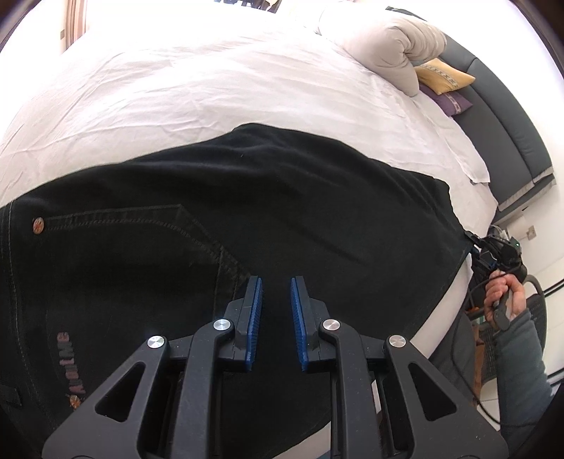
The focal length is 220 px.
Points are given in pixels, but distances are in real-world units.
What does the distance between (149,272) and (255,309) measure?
0.224ft

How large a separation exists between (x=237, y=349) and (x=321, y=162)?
17.4cm

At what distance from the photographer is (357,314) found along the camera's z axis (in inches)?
5.96

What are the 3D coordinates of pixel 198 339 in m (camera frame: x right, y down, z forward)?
(-0.026, 0.037, 0.063)

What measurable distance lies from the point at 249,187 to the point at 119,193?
0.093 metres

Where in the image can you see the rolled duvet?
(384, 39)

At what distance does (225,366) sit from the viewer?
6.1 cm

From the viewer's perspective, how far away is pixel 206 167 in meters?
0.146

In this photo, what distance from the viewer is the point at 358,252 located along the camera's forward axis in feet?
0.562

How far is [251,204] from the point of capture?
0.154 metres

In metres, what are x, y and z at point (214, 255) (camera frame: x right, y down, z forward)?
(-0.038, 0.017, 0.129)

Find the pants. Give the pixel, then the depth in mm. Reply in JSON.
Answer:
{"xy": [282, 212], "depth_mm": 162}

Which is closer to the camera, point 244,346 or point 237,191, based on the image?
point 244,346

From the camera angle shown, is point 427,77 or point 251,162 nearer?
point 251,162

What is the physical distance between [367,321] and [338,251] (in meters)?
0.062

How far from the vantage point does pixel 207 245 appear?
129 mm

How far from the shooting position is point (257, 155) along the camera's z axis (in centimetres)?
17.1

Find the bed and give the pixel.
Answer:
[212,88]

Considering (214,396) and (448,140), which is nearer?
(214,396)

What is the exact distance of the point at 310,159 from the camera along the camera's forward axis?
0.630 ft
